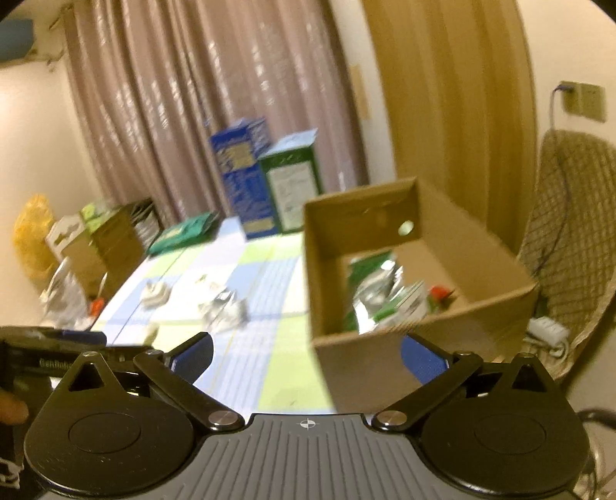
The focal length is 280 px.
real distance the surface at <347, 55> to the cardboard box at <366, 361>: 132 centimetres
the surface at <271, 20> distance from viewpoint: 106 centimetres
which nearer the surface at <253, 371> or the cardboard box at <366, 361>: the cardboard box at <366, 361>
